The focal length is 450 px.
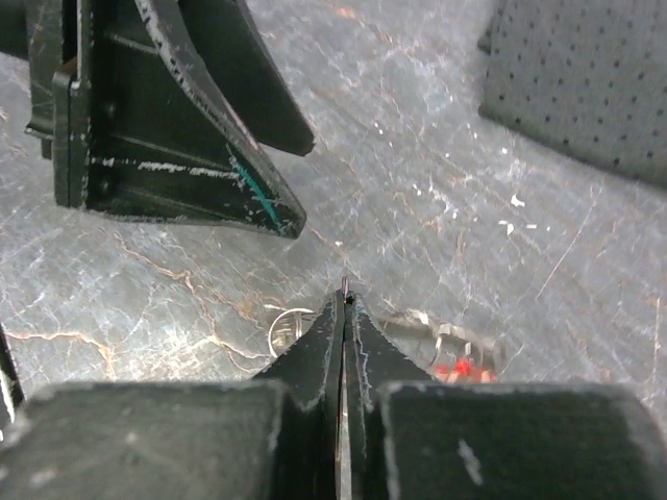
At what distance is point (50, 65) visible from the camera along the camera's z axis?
137mm

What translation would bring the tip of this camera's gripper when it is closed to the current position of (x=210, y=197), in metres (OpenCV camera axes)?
(-0.050, -0.037, 0.019)

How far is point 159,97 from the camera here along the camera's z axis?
0.467 ft

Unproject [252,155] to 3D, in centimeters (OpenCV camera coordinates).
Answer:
(-2.8, -3.3, 15.9)

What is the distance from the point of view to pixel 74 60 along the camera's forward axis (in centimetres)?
13.1

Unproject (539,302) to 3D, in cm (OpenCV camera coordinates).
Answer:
(14.4, 3.7, 30.7)

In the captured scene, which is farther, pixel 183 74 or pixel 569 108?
pixel 569 108

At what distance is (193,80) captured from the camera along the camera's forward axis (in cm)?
13.4

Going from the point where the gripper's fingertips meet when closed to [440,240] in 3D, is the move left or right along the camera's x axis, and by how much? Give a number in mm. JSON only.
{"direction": "right", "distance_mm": 73}

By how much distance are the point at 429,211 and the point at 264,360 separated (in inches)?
6.21

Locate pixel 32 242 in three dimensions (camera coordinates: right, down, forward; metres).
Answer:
(-0.200, -0.005, 0.306)

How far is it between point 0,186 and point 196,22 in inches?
8.55

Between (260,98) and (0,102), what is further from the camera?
(0,102)

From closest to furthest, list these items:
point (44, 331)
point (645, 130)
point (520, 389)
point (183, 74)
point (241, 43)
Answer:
point (520, 389) < point (183, 74) < point (241, 43) < point (44, 331) < point (645, 130)

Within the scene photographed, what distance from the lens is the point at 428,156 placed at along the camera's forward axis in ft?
1.149

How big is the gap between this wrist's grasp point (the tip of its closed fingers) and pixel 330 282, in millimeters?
156

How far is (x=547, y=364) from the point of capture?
291 millimetres

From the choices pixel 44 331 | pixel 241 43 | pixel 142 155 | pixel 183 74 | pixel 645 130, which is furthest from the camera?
pixel 645 130

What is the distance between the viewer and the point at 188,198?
168mm

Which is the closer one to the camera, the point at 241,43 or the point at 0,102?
the point at 241,43

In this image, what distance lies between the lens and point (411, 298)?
0.997 ft

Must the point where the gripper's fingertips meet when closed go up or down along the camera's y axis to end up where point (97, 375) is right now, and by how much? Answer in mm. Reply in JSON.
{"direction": "down", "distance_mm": 58}

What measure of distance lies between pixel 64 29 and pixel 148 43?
2.3 centimetres

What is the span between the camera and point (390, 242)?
0.320m

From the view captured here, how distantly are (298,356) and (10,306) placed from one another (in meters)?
0.278

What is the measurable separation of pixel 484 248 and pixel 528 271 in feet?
0.116

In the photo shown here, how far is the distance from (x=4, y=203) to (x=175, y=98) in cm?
24.8
